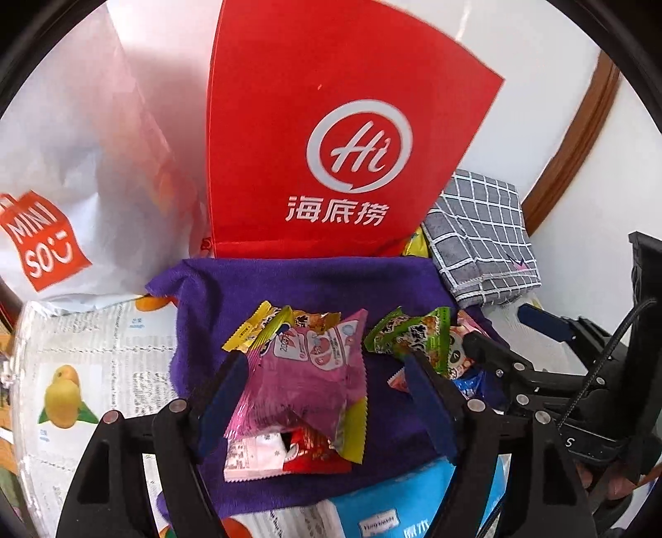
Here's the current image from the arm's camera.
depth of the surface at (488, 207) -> It's about 0.385 m away.
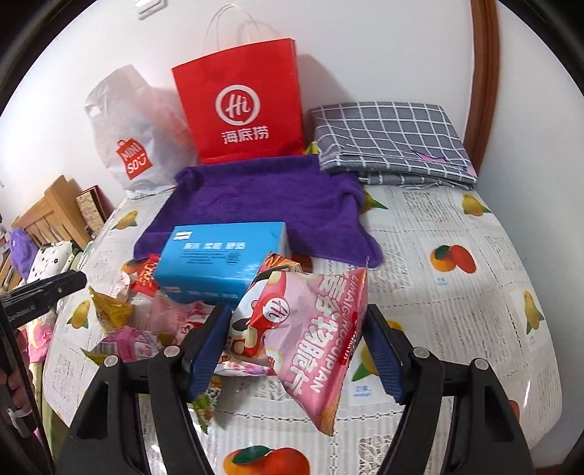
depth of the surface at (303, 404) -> It's about 0.075 m away.
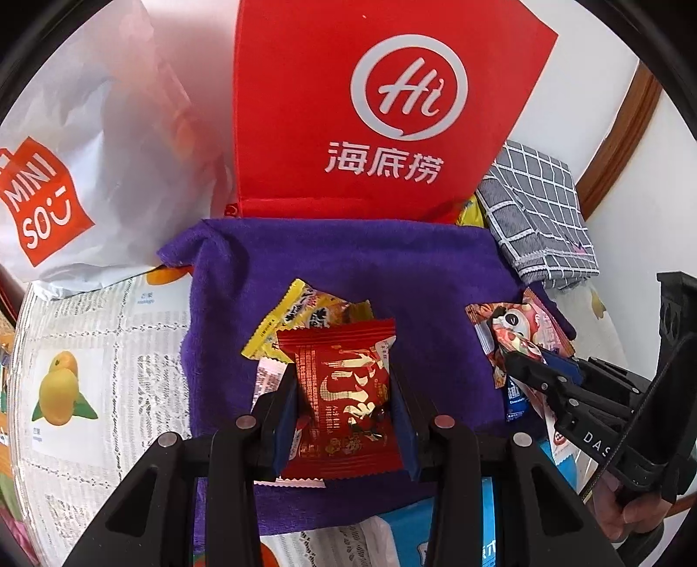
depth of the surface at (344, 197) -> It's about 0.210 m away.
